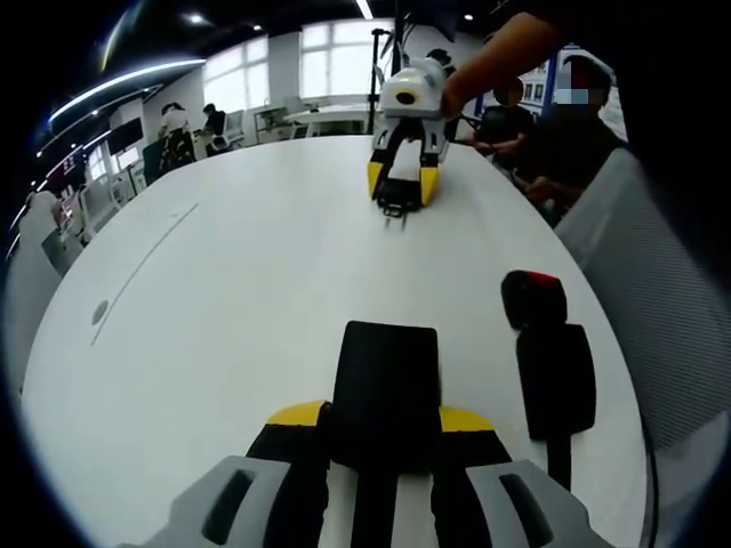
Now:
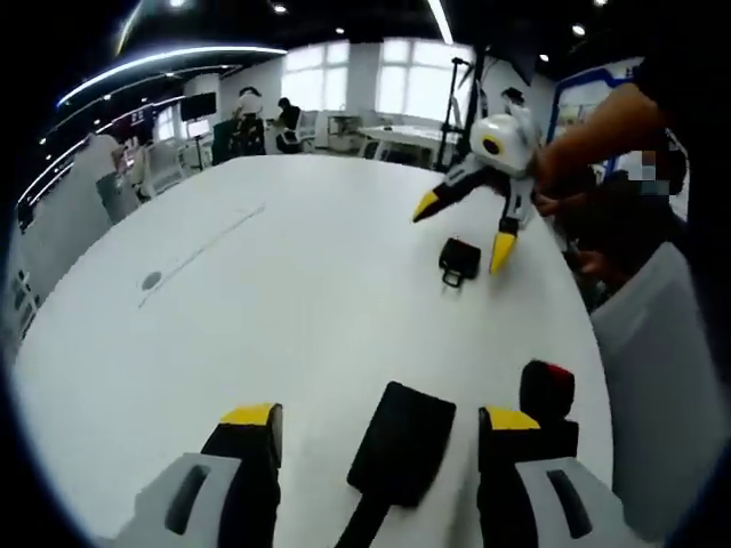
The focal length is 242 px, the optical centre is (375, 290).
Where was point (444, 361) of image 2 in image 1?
[409, 296]
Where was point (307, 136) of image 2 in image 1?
[236, 138]
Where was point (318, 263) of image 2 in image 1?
[254, 237]
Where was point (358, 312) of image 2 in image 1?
[302, 270]
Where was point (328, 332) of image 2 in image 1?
[273, 298]
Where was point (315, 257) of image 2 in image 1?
[251, 232]
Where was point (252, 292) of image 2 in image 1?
[193, 284]
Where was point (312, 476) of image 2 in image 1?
hidden
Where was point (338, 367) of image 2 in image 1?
[290, 331]
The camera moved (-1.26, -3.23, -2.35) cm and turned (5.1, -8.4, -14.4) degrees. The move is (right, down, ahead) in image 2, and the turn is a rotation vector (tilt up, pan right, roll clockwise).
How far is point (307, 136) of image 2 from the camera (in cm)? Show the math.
Match in image 1: (236, 138)
Lens distortion: too large to triangulate
Depth by eye ≈ 342.2 cm
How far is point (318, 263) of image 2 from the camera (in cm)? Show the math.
Match in image 1: (254, 237)
Lens distortion: too large to triangulate
Depth by eye ≈ 29.6 cm
